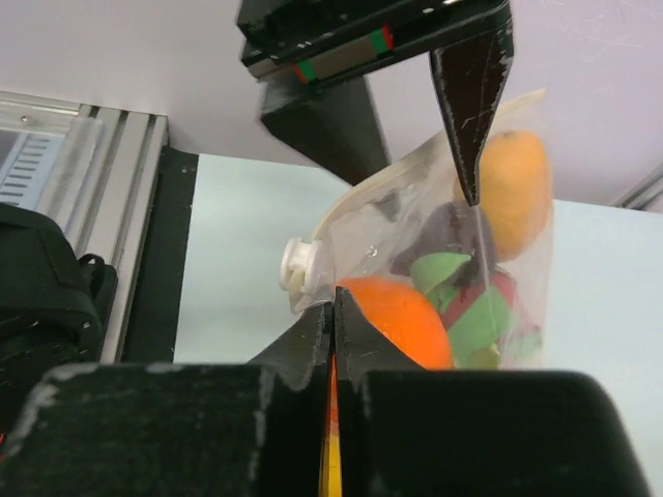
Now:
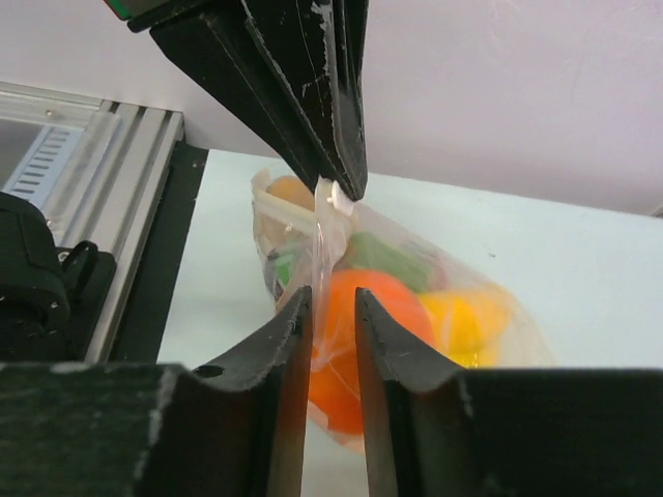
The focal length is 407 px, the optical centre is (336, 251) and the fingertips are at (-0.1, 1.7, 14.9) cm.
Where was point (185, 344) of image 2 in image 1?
[200, 353]
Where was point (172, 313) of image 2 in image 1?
[181, 323]
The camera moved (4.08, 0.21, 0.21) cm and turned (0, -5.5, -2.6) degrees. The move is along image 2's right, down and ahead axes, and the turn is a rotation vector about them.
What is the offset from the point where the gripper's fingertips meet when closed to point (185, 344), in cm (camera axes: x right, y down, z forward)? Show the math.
Match in image 1: (200, 353)
Lens distortion: small
Corrected for the turn = (200, 353) rotated by (0, 5.5, 2.6) degrees = (238, 345)
Parallax in x = 238 - 185 = 53 px
Pixels from centre = 238 - 336 = -98 px
Depth = (focal length * move right - pixels from centre * move ahead) / parallax = (407 * 4.08 - (-98) * 0.21) / 53 = (1660.56 - (-20.58)) / 53 = 1681.14 / 53 = 31.7 cm
Right of the camera = (x - centre x) * depth / focal length = (185 - 336) * 31.7 / 407 = -11.8 cm
Down from the camera = (y - centre y) * depth / focal length = (344 - 251) * 31.7 / 407 = 7.2 cm
From the fingertips = (right, down, depth) - fingertips = (-11.8, 7.2, 31.7) - (-0.1, 1.7, 14.9) = (-11.7, 5.5, 16.8) cm
Between the fingers? no
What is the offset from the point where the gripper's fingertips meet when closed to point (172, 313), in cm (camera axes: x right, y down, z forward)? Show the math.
Match in image 1: (181, 323)
Lens distortion: small
Corrected for the turn = (181, 323) rotated by (0, 5.5, 2.6) degrees = (221, 315)
Parallax in x = 221 - 172 = 49 px
Pixels from centre = 221 - 336 = -115 px
Depth = (focal length * move right - pixels from centre * move ahead) / parallax = (407 * 4.08 - (-115) * 0.21) / 49 = (1660.56 - (-24.15)) / 49 = 1684.71 / 49 = 34.4 cm
Right of the camera = (x - centre x) * depth / focal length = (172 - 336) * 34.4 / 407 = -13.9 cm
Down from the camera = (y - centre y) * depth / focal length = (313 - 251) * 34.4 / 407 = 5.2 cm
From the fingertips = (right, down, depth) - fingertips = (-13.9, 5.2, 34.4) - (-0.1, 1.7, 14.9) = (-13.8, 3.5, 19.5) cm
Between the fingers? no
